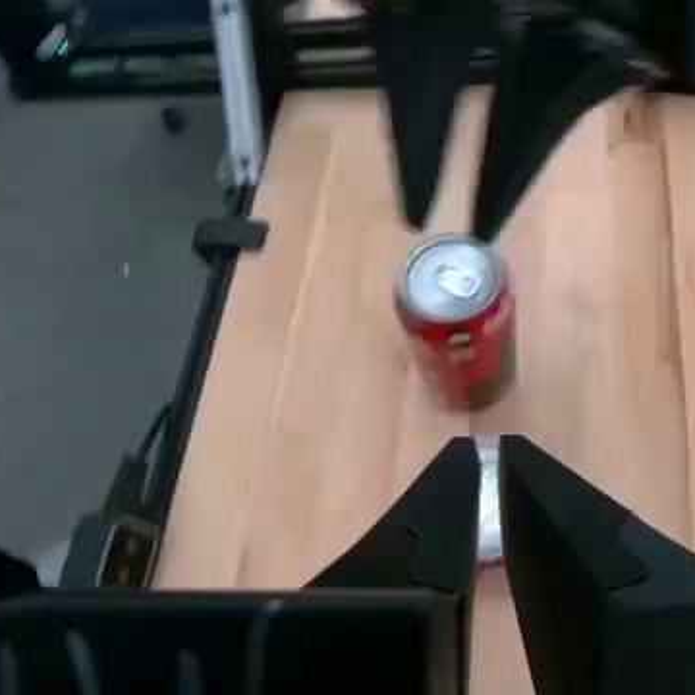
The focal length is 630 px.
**Question:** Am I right that the red cola can is wider than 10 centimetres? Reply YES or NO.
**Answer:** NO.

**Question:** Say the depth of the red cola can. (Unit: cm)
**Answer:** 32.1 centimetres.

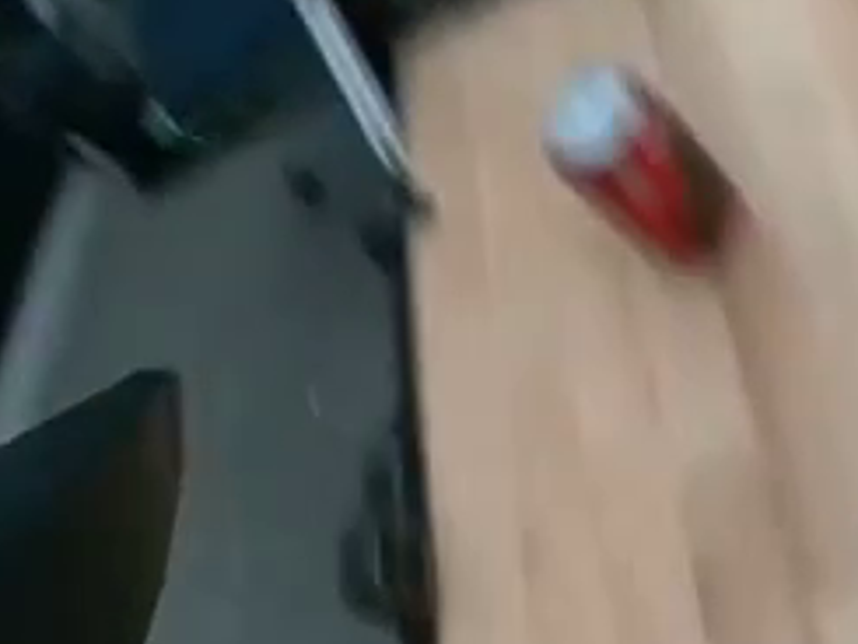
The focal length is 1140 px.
**Question:** Say the depth of the red cola can. (Unit: cm)
**Answer:** 55.0 centimetres.

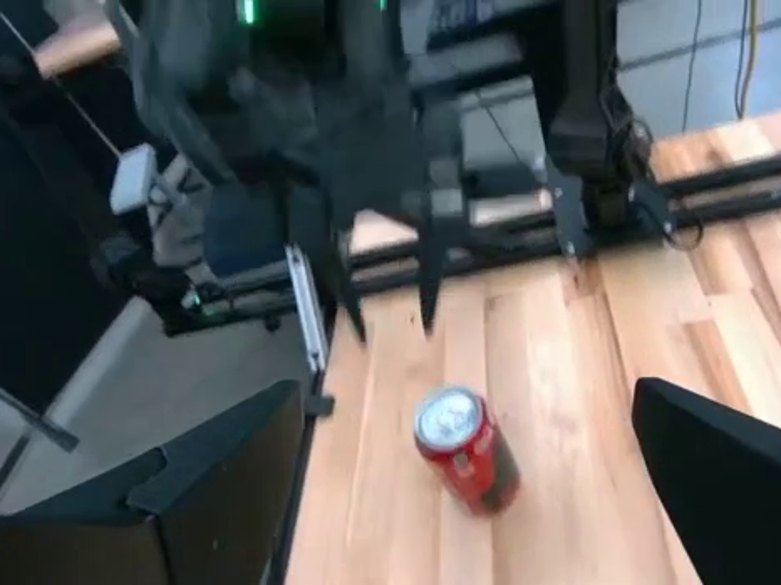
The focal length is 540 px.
**Question:** Say the depth of the canned beverage. (Unit: cm)
**Answer:** 39.7 centimetres.

